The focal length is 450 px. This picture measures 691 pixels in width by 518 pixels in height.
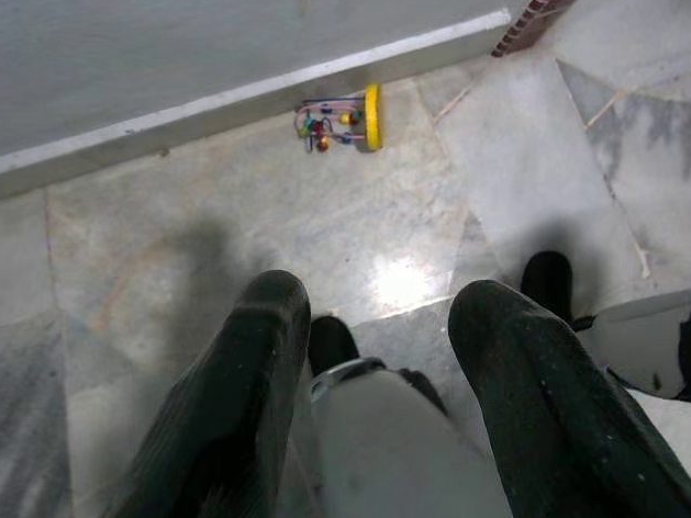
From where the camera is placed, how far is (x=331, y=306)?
0.64m

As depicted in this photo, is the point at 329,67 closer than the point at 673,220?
Yes

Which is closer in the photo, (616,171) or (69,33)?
(69,33)

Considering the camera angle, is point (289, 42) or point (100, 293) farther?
point (100, 293)

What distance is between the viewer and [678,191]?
662mm

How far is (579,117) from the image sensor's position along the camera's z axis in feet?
2.15

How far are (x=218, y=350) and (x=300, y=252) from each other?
57.5 centimetres

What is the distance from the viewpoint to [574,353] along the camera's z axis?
67 millimetres

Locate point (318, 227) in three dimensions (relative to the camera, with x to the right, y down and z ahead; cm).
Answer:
(-3.9, -4.5, 64.1)

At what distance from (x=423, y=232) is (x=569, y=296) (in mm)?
231

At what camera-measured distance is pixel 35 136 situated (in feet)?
1.67

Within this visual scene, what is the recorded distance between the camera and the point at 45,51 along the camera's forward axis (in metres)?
0.38

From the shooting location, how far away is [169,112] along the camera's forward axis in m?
0.55

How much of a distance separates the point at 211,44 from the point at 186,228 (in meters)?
0.28

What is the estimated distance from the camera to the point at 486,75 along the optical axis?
64.9 centimetres

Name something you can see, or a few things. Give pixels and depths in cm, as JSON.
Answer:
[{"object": "keys", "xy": [341, 120], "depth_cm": 62.5}]

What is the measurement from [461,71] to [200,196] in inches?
16.47

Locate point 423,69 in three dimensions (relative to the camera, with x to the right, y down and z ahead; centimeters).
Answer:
(11.1, -26.9, 63.3)
